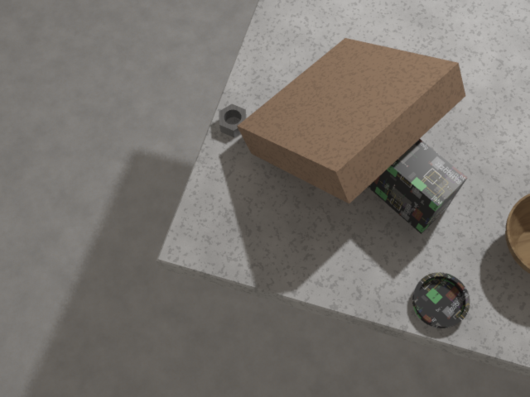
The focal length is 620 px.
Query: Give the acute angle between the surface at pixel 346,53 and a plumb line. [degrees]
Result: Approx. 58°.
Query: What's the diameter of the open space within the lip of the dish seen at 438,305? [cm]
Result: Approx. 4.9 cm.
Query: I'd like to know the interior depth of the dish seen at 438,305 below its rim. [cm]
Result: Approx. 1.0 cm.
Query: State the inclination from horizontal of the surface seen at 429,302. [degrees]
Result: Approx. 0°.
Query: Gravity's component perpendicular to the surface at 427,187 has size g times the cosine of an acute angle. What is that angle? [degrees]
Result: Approx. 0°.
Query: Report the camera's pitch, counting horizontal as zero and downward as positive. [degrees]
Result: Approx. 66°.
